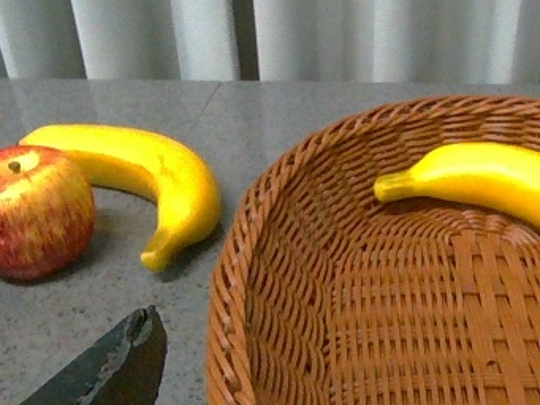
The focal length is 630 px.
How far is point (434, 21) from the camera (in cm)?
62.9
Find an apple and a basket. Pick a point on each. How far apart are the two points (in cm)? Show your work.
Apple: at (22, 201), depth ≈ 32.7 cm
Basket: at (431, 383), depth ≈ 27.7 cm
Offset across the image ≈ 22.1 cm
Depth offset = 32.7 - 27.7 = 5.0 cm
Straight-line distance = sqrt(offset across the image^2 + depth offset^2) = sqrt(22.1^2 + 5.0^2) = 22.7 cm
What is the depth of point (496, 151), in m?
0.381
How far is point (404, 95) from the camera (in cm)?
60.5
